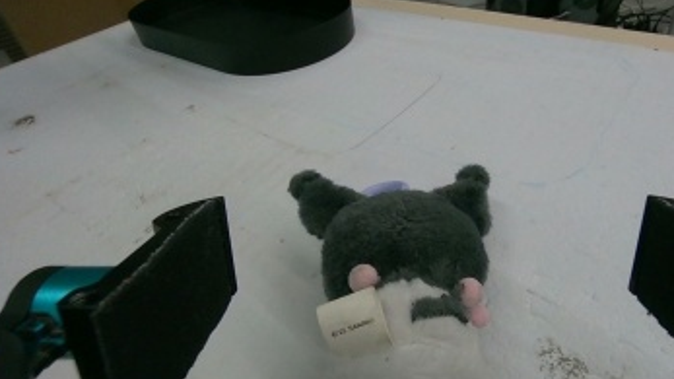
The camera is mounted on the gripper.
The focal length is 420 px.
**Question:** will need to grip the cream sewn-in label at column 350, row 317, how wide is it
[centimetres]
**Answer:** 2

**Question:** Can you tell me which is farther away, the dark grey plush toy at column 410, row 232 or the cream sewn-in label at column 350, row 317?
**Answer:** dark grey plush toy

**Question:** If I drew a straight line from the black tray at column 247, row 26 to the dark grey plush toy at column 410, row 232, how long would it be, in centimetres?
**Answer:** 42

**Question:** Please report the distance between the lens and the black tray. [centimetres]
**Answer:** 48

